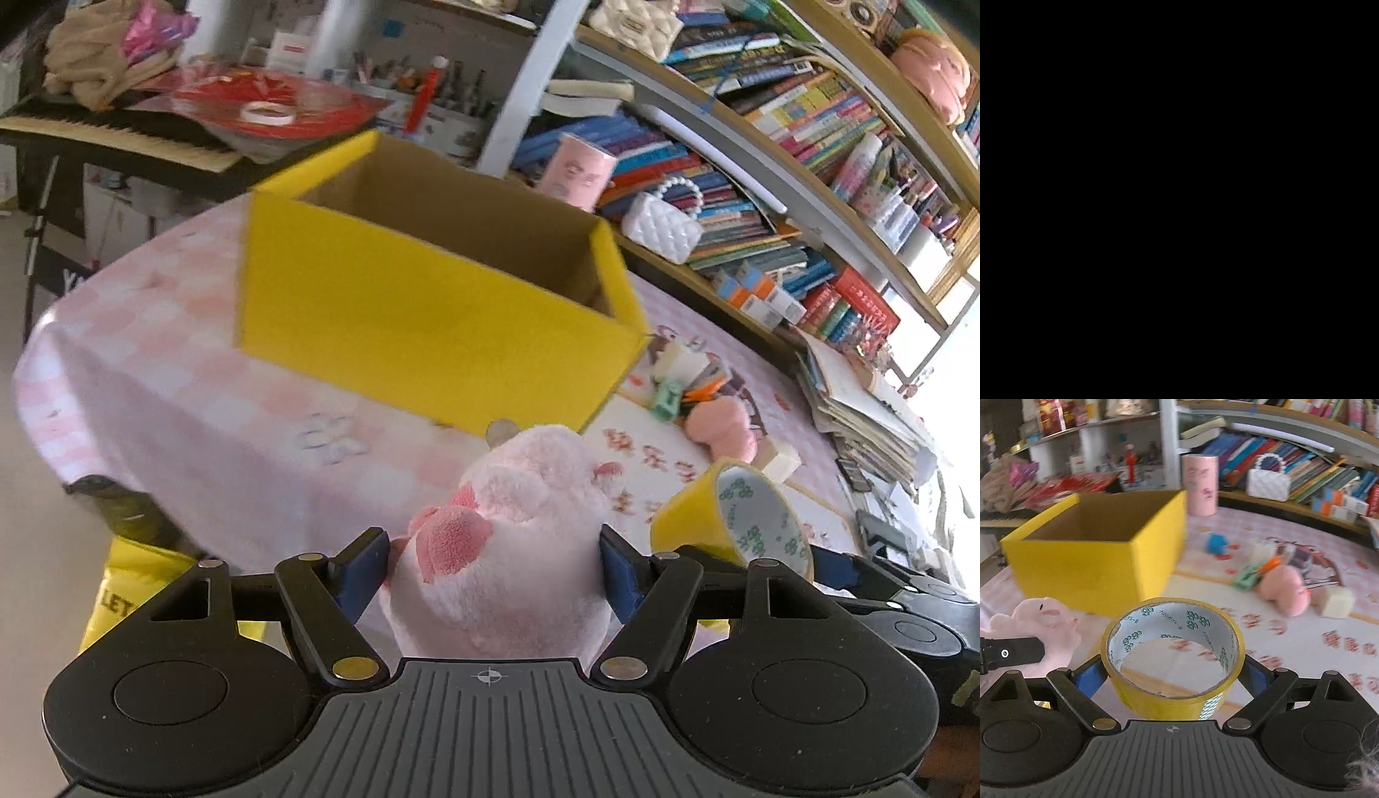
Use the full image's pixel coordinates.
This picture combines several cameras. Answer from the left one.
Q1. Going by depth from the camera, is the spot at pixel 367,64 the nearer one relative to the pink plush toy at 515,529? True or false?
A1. false

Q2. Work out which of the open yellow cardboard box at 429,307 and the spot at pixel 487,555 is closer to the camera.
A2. the spot at pixel 487,555

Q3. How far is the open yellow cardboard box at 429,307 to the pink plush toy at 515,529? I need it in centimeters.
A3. roughly 15.9 centimeters

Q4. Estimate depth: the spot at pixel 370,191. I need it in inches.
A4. roughly 15.9 inches

